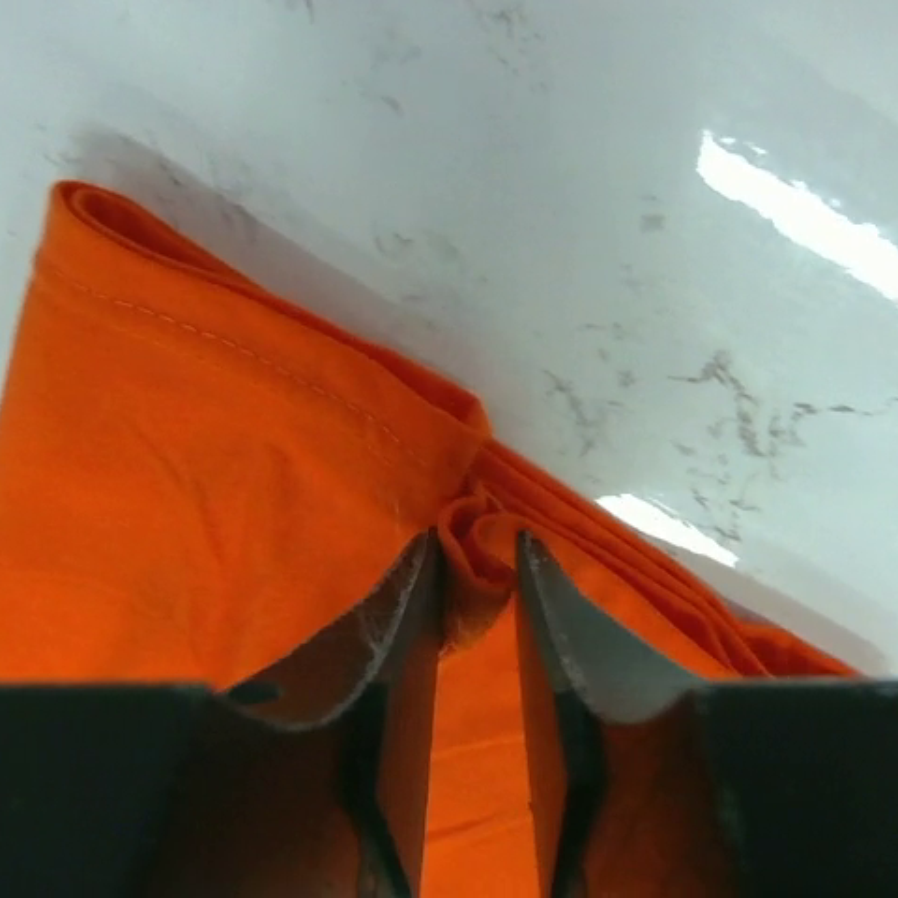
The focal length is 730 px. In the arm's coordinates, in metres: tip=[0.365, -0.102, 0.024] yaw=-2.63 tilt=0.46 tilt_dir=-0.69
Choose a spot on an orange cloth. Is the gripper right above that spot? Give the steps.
Orange cloth: at (212, 468)
Spot straight below the gripper: (475, 552)
Error right in the image ~ -0.059 m
Error up in the image ~ 0.010 m
Image right, in the arm's axes = (cos(yaw), sin(yaw)) = (cos(-2.63), sin(-2.63)) = (-0.872, -0.490)
Image up, in the arm's axes = (-sin(yaw), cos(yaw)) = (0.490, -0.872)
Move = error right * image right + error up * image up = -0.059 * (-0.872, -0.490) + 0.010 * (0.490, -0.872) = (0.056, 0.020) m
New position = tip + move = (0.365, -0.102) + (0.056, 0.020) = (0.421, -0.082) m
Distance to move = sqrt(0.056**2 + 0.020**2) = 0.059 m
Lined up (within 0.02 m)? 0.059 >= 0.02, so no
